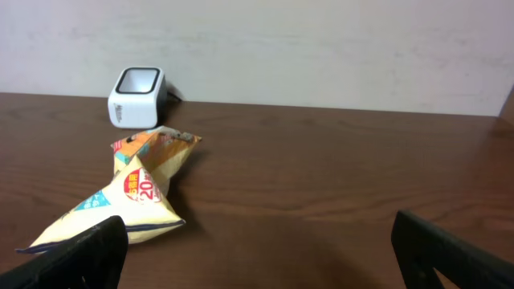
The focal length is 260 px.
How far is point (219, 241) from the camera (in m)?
0.283
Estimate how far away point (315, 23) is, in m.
0.518
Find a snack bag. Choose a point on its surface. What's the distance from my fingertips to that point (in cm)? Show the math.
Where the fingertips would meet: pixel (254, 239), depth ≈ 9.5 cm
Snack bag: pixel (163, 145), depth ≈ 31.0 cm
Ahead = object depth - fingertip depth = 31.0 - 9.5 = 21.5 cm
Right of the fingertips ≈ -10.8 cm
Down from the fingertips ≈ -3.2 cm
Straight-line distance = √(ahead² + right² + down²) = √(21.5² + (-10.8)² + (-3.2)²) = 24.3 cm
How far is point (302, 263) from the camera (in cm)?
26.3
